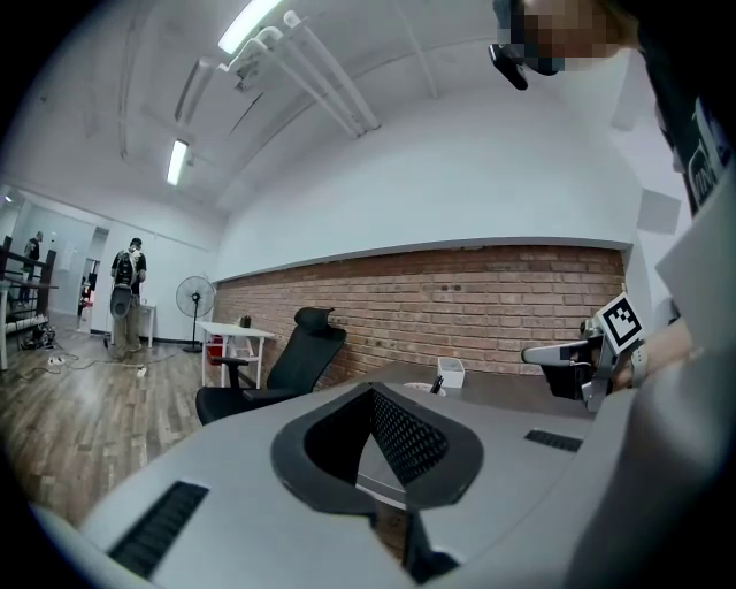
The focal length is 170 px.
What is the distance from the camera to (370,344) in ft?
3.73

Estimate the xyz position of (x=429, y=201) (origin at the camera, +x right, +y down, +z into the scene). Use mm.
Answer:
(369, -567, 957)

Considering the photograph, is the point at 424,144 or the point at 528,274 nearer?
the point at 528,274

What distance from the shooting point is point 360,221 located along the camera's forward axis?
1.19 metres

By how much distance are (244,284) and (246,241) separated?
2.208ft

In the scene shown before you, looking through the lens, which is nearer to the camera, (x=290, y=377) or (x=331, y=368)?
(x=290, y=377)

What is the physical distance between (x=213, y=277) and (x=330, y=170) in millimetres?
3531

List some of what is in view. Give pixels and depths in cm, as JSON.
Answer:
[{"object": "marker", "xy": [437, 383], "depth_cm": 32.9}]

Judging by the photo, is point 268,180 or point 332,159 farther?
point 268,180

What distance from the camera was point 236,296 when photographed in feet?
7.98

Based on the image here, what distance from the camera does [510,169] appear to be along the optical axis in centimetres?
72.4

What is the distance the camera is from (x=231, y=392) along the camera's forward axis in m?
0.80

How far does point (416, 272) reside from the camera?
1.07 meters

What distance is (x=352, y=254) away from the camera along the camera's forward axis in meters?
1.22

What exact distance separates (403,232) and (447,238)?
0.27 metres

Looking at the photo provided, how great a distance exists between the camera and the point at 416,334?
1005 millimetres

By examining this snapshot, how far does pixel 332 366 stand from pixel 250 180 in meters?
3.36

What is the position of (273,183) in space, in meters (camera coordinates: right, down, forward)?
(-1.506, -1.747, 2.254)
